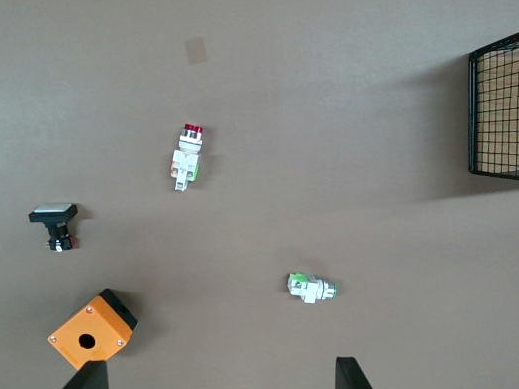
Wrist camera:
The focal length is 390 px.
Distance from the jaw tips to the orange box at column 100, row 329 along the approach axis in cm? 31.7
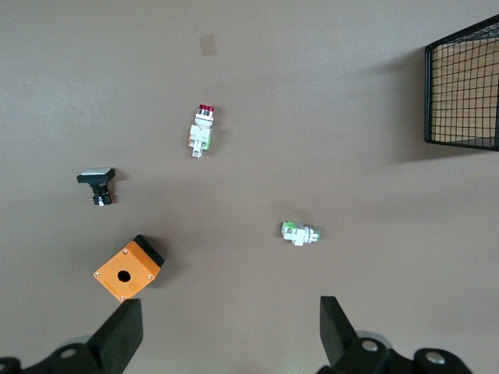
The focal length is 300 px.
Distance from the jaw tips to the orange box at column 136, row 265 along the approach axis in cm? 31.7
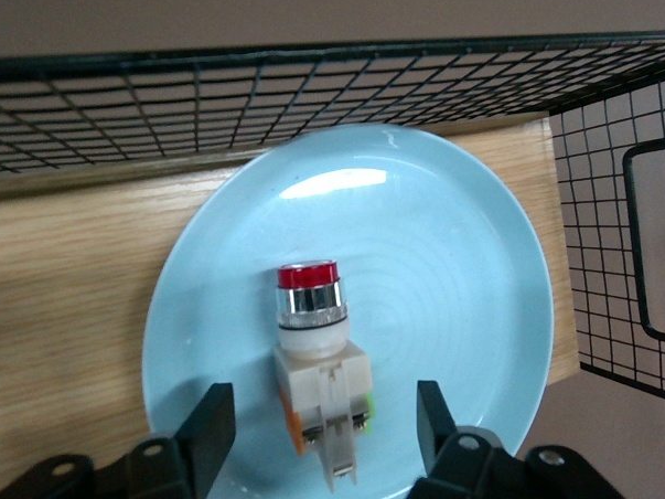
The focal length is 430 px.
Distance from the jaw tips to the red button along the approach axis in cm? 1.0
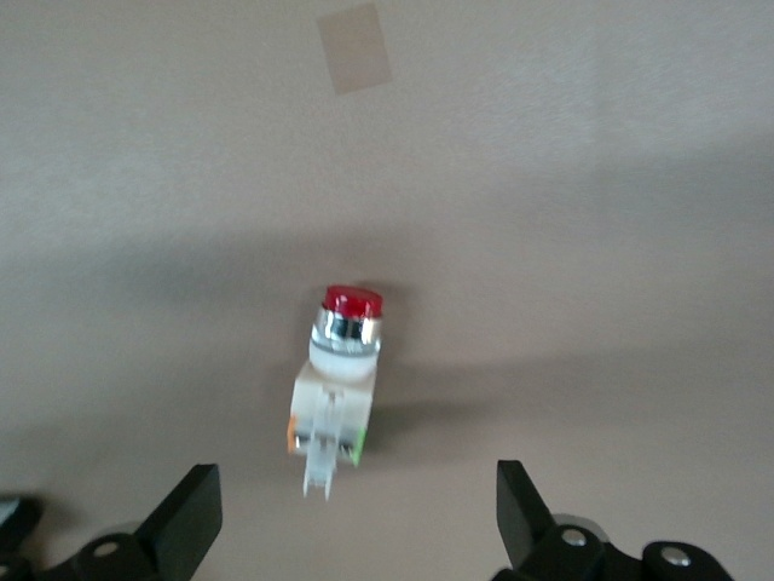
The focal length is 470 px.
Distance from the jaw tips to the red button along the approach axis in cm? 2.3
